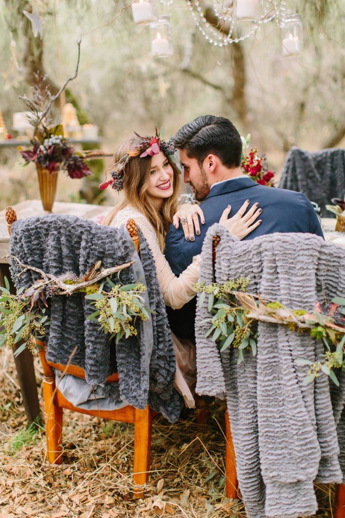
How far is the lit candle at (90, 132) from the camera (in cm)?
468.0
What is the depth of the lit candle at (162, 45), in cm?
288.3
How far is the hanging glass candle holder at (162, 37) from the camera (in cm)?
287.1
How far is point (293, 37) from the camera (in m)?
2.746
